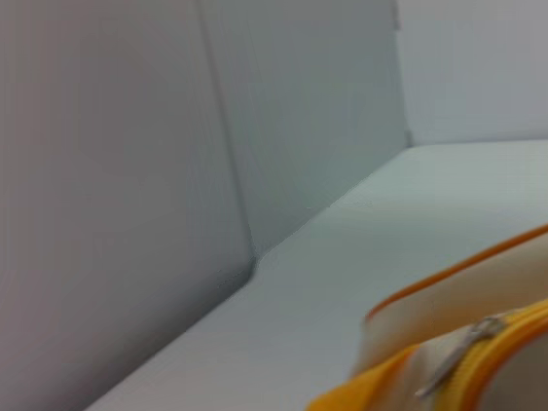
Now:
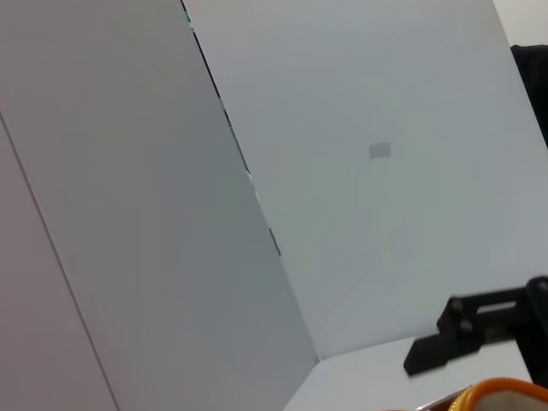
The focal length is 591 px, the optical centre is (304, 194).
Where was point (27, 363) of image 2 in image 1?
[147, 45]
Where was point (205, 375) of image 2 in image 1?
[304, 120]
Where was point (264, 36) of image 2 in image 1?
out of view
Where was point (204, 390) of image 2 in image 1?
[301, 133]
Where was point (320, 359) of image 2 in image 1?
[411, 146]
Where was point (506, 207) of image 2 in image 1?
out of view
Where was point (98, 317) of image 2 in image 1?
[216, 25]
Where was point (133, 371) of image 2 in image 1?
[241, 91]
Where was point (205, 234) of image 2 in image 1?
out of view
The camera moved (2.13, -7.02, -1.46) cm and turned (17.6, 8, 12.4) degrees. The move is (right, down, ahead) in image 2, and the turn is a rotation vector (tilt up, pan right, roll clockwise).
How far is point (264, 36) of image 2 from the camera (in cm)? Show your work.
Match in image 1: out of view, so can't triangulate
Estimated depth: about 86.2 cm
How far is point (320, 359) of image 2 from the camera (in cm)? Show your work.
Match in image 1: (411, 146)
Lens distortion: small
Corrected for the turn = (411, 146) rotated by (-17.6, -8, -12.4) degrees = (336, 315)
Parallax in y = 315 - 359 = -44 px
Pixels from centre = 315 - 194 = 121 px
Depth = (focal length * move down - pixels from centre * move ahead) / parallax = (591 * (-7.02) - 121 * (-1.46)) / (-44) = (-4148.82 - (-176.66)) / (-44) = -3972.16 / (-44) = 90.3 cm
